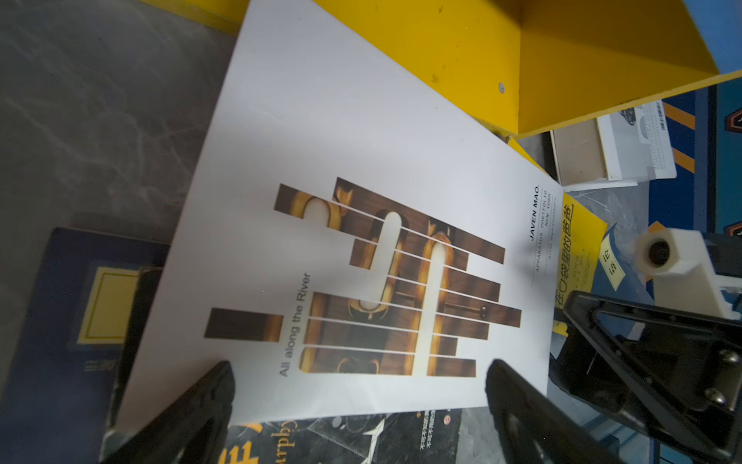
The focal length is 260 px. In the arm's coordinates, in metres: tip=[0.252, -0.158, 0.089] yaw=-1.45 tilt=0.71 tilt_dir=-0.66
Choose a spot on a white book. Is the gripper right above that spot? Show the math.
White book: at (364, 256)
Going straight down, the gripper lands at: (329, 350)
Offset right in the image ≈ 0.019 m
Offset up in the image ≈ 0.038 m
Image right, in the arm's axes = (cos(yaw), sin(yaw)) = (cos(-1.45), sin(-1.45)) = (0.121, -0.993)
Image up, in the arm's axes = (-sin(yaw), cos(yaw)) = (0.993, 0.121)
Move = offset right * image right + offset up * image up = 0.019 * (0.121, -0.993) + 0.038 * (0.993, 0.121) = (0.040, -0.014) m
Goal = tip + move = (0.252, -0.158) + (0.040, -0.014) = (0.292, -0.172) m
Length of the move = sqrt(0.040^2 + (-0.014)^2) = 0.042 m
Lined up (within 0.02 m)? 0.042 >= 0.02, so no
